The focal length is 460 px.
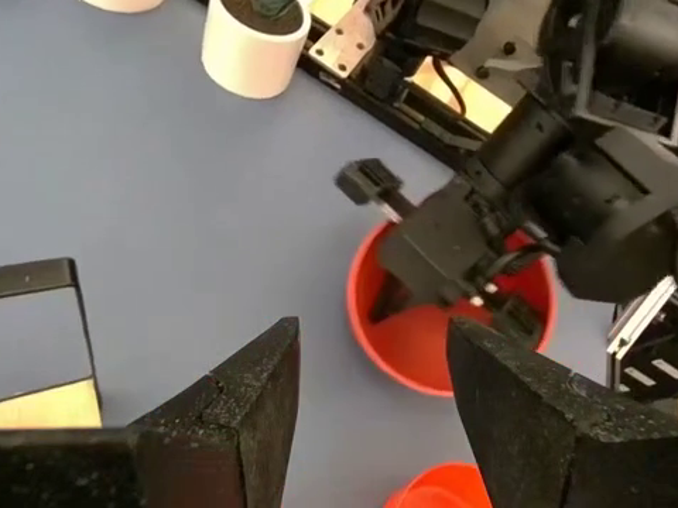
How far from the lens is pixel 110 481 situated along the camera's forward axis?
1.39 inches

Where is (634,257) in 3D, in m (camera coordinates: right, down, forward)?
(0.144, 0.002, 0.223)

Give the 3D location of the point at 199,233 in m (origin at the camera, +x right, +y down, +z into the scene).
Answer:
(-0.110, -0.016, 0.360)

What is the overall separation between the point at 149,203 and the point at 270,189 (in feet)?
0.346

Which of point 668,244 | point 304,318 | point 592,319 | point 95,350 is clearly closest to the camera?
point 668,244

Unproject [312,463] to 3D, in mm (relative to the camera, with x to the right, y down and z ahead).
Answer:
(-18, 142, 306)

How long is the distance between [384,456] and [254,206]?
22.5 centimetres

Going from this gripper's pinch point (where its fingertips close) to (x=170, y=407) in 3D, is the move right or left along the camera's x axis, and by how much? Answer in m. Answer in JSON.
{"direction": "left", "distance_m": 0.033}

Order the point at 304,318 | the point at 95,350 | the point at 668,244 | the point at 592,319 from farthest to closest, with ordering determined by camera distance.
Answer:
the point at 592,319 > the point at 304,318 > the point at 95,350 > the point at 668,244

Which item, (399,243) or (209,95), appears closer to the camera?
(399,243)

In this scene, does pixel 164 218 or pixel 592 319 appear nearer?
pixel 164 218

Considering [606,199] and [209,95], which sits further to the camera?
[209,95]

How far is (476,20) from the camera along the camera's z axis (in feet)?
1.398

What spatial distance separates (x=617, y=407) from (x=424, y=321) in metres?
0.305

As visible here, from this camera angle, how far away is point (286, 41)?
0.423 metres

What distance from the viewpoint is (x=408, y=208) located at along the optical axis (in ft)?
1.077

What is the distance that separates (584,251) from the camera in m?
0.236

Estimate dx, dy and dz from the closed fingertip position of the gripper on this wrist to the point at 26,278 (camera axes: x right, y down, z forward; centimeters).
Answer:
(-11.0, -1.2, 3.5)

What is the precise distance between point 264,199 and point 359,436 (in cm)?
21.1

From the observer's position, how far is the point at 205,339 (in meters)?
0.319

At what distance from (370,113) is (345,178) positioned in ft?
0.774

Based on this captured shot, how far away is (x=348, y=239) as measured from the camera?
0.421 meters

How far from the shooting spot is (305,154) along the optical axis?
0.454m

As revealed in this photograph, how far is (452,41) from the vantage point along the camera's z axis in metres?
0.445

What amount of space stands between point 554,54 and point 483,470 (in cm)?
24.4

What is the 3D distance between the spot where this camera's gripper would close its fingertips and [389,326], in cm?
24.4

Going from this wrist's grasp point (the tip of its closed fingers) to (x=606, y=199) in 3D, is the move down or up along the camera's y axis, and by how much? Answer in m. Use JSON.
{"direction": "up", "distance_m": 0.047}
